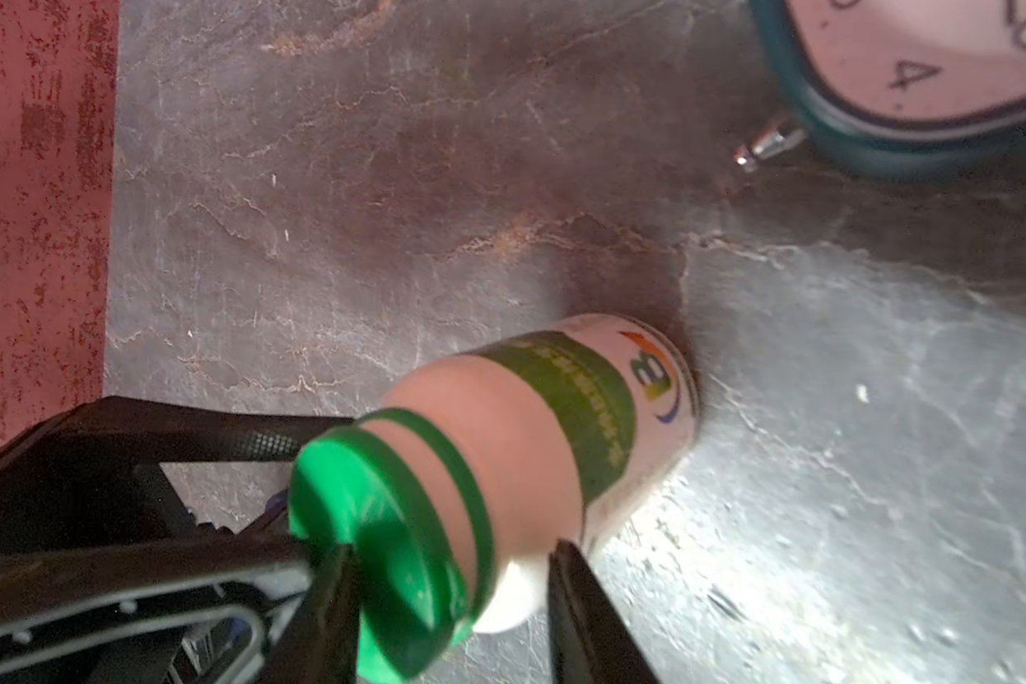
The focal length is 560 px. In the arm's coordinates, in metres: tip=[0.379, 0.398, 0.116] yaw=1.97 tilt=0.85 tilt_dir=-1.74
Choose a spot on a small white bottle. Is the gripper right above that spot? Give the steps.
Small white bottle: pixel (519, 444)
Where the gripper would land: (441, 581)
Error right in the picture ~ 0.005 m
Error up in the picture ~ 0.020 m
Picture right, in the arm's axes = (cos(yaw), sin(yaw)) = (cos(1.97), sin(1.97)) = (-0.389, 0.921)
Picture up, in the arm's axes = (-sin(yaw), cos(yaw)) = (-0.921, -0.389)
Move = error right * picture right + error up * picture up = 0.005 * (-0.389, 0.921) + 0.020 * (-0.921, -0.389) = (-0.020, -0.003) m
New position = tip + move = (0.379, 0.398) + (-0.020, -0.003) = (0.359, 0.395) m
Length of the move = sqrt((-0.020)**2 + (-0.003)**2) = 0.02022 m
Lined up (within 0.02 m)? 0.02022 >= 0.02, so no
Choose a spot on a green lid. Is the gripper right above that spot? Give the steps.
Green lid: pixel (360, 501)
Where the gripper would land: (441, 581)
Error right in the picture ~ -0.007 m
Error up in the picture ~ 0.014 m
Picture right, in the arm's axes = (cos(yaw), sin(yaw)) = (cos(1.97), sin(1.97)) = (-0.389, 0.921)
Picture up, in the arm's axes = (-sin(yaw), cos(yaw)) = (-0.921, -0.389)
Move = error right * picture right + error up * picture up = -0.007 * (-0.389, 0.921) + 0.014 * (-0.921, -0.389) = (-0.010, -0.012) m
New position = tip + move = (0.379, 0.398) + (-0.010, -0.012) = (0.369, 0.386) m
Length of the move = sqrt((-0.010)**2 + (-0.012)**2) = 0.016 m
Lined up (within 0.02 m)? 0.016 < 0.02, so yes
